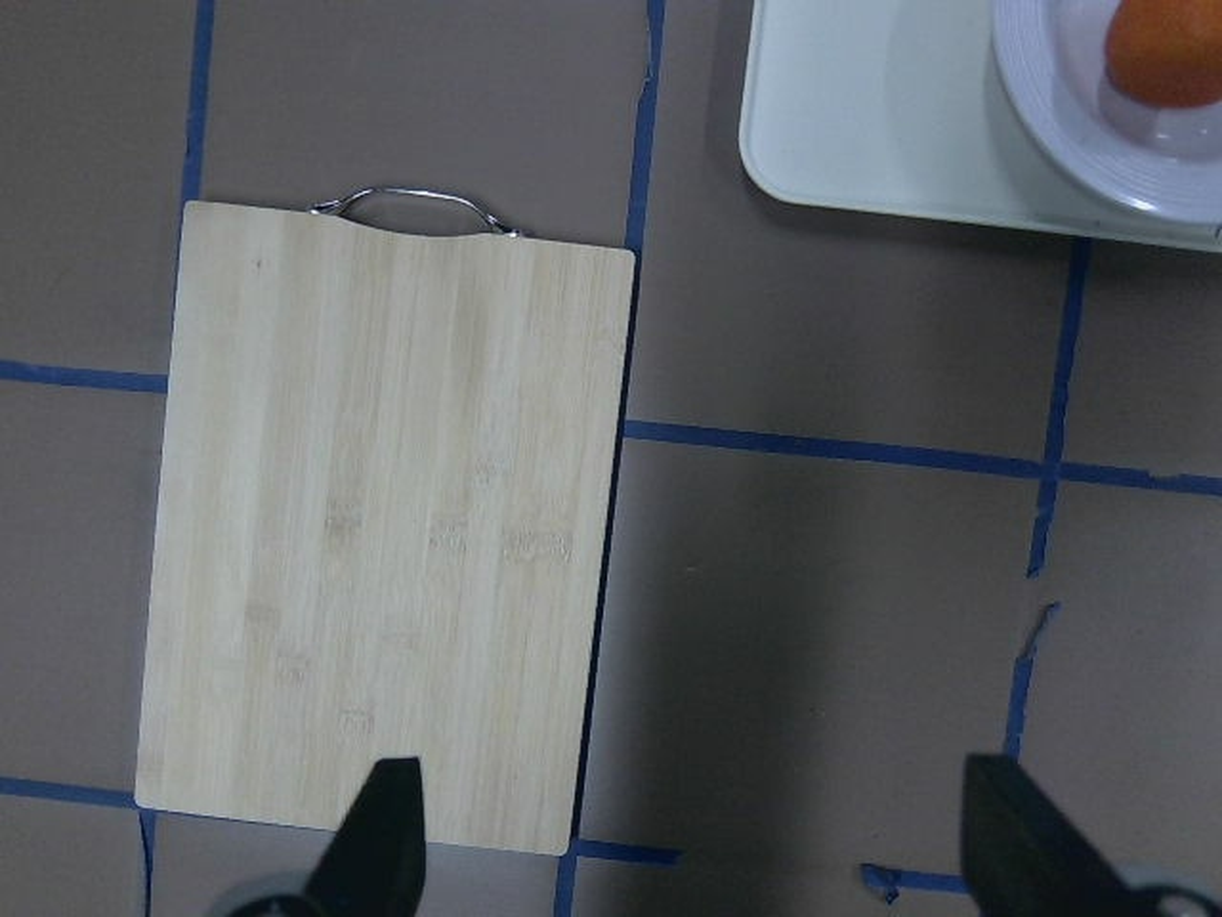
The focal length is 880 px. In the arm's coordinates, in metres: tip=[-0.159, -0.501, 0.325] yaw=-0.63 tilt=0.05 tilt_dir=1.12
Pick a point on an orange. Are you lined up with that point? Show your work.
Orange: pixel (1165, 42)
Where the gripper would land: (644, 532)
Offset right in the image ≈ 0.248 m
Offset up in the image ≈ 0.238 m
Image right, in the arm's axes = (cos(yaw), sin(yaw)) = (cos(-0.63), sin(-0.63)) = (0.808, -0.589)
Image up, in the arm's axes = (-sin(yaw), cos(yaw)) = (0.589, 0.808)
Move = offset right * image right + offset up * image up = 0.248 * (0.808, -0.589) + 0.238 * (0.589, 0.808) = (0.341, 0.046) m
Target = tip + move = (-0.159, -0.501) + (0.341, 0.046) = (0.182, -0.455) m
Length of the move = sqrt(0.341^2 + 0.046^2) = 0.344 m
Lined up (within 0.02 m)? 0.344 >= 0.02, so no
